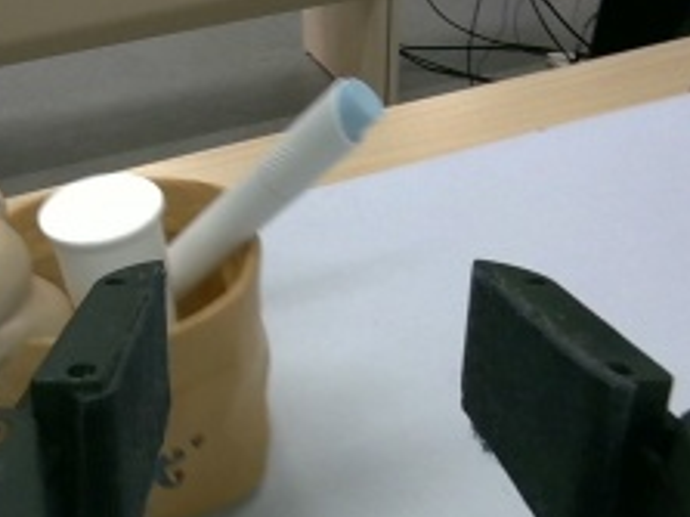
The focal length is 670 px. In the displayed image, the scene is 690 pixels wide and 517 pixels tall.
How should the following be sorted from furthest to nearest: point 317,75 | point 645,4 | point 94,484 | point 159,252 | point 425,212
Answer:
point 317,75 → point 645,4 → point 425,212 → point 159,252 → point 94,484

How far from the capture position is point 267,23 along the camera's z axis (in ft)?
7.966

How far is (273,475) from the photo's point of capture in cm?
20.2

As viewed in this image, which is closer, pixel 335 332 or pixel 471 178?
pixel 335 332

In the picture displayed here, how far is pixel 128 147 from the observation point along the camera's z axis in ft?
5.769

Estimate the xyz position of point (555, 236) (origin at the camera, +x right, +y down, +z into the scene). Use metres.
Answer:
(0.087, -0.009, 0.295)

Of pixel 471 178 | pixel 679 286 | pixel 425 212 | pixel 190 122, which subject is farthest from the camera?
pixel 190 122

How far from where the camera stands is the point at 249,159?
0.391m

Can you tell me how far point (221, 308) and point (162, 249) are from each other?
0.018m

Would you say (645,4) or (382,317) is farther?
(645,4)

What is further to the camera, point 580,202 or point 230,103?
point 230,103

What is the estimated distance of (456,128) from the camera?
41.4 cm

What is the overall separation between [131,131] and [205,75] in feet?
1.291

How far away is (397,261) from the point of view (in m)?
0.283

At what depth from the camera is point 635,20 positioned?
140.2 cm

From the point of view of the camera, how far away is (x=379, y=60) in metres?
1.696

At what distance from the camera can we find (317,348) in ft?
0.799

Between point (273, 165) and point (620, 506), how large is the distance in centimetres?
9.6

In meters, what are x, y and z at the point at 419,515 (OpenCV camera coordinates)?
(0.020, 0.073, 0.193)

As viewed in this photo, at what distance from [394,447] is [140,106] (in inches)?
75.53

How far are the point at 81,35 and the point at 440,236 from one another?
4.434 ft

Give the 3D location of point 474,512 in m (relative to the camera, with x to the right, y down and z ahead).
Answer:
(0.036, 0.072, 0.194)

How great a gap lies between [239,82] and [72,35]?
28.08 inches
